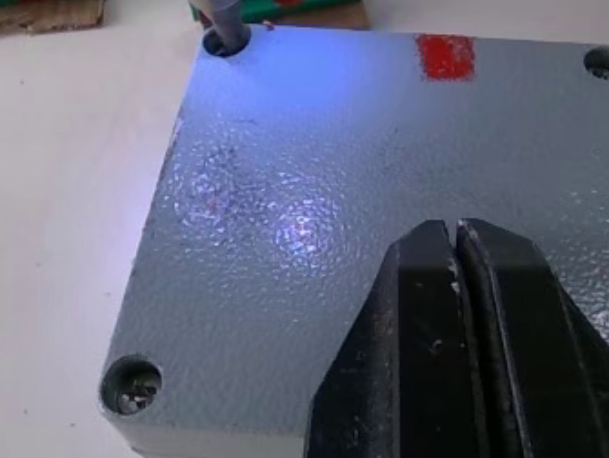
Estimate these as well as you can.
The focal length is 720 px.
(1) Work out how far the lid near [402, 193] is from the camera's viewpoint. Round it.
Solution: The depth is 11 centimeters.
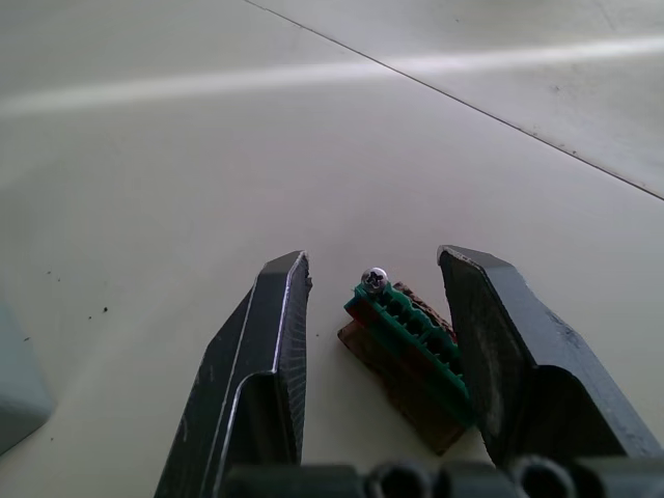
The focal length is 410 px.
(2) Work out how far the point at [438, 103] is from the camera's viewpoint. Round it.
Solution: The depth is 18 centimeters.
